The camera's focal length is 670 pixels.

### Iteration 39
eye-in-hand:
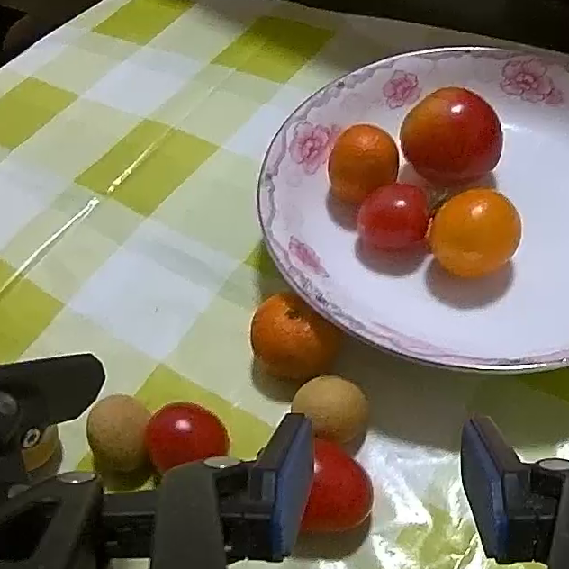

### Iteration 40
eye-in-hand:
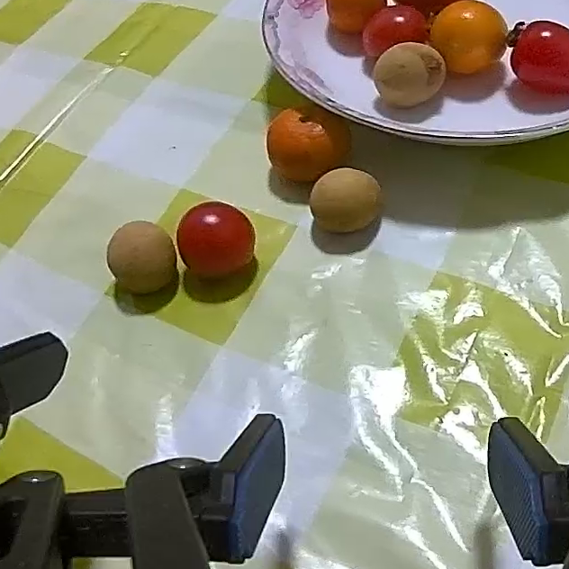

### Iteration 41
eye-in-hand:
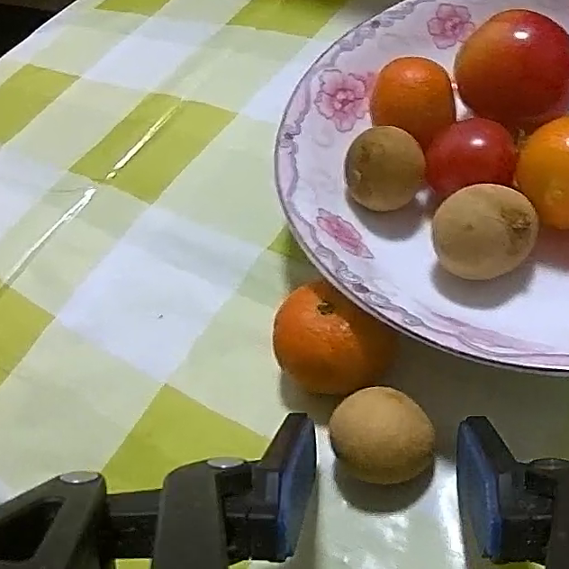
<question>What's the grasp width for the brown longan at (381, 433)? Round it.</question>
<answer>About 1 inch.</answer>
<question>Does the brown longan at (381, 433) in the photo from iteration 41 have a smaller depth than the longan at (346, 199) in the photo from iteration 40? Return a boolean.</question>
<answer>True</answer>
